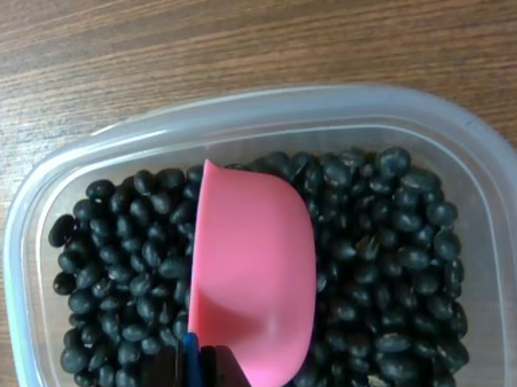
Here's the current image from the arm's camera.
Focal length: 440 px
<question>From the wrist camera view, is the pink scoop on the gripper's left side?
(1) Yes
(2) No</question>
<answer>2</answer>
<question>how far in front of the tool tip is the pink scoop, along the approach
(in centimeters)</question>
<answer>2.7 centimeters.</answer>
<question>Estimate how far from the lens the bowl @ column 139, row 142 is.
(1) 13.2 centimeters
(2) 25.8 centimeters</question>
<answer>1</answer>
